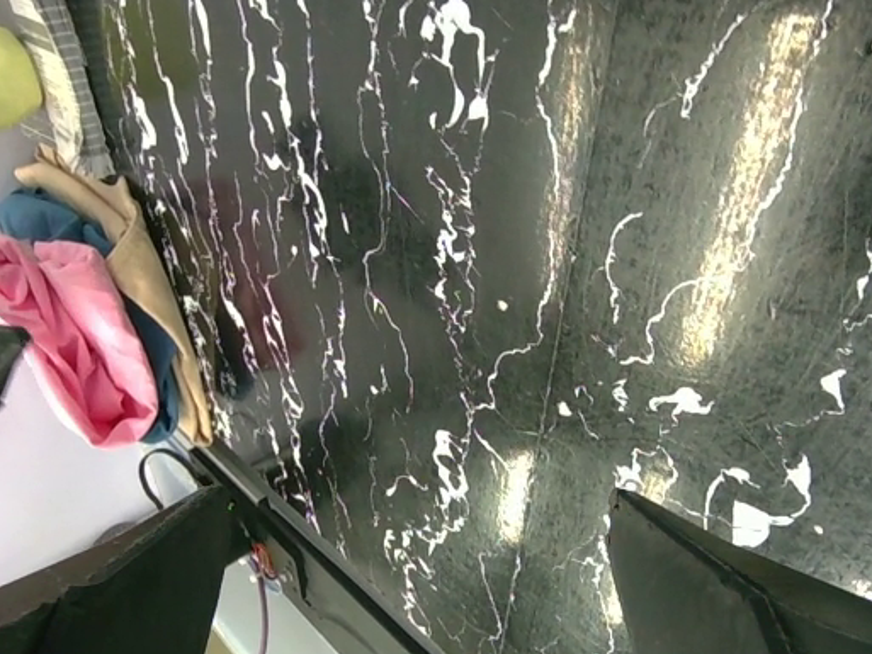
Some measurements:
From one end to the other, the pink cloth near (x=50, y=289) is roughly 7.2 inches.
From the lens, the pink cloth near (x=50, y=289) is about 20.1 inches away.
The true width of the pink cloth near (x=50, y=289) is 3.6 inches.
